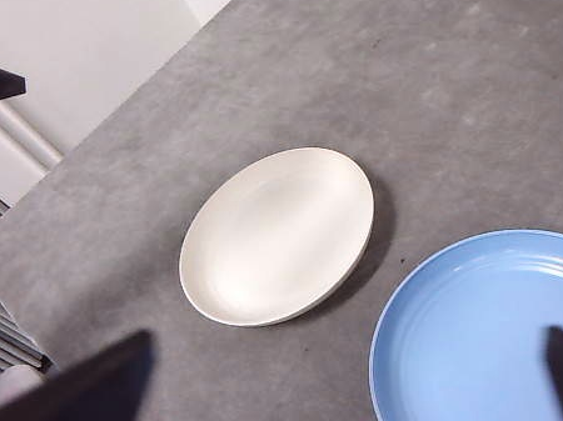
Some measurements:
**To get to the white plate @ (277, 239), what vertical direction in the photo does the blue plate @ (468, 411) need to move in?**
up

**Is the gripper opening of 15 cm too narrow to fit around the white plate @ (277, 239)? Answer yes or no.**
yes

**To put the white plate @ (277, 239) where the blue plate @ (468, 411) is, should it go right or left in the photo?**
right

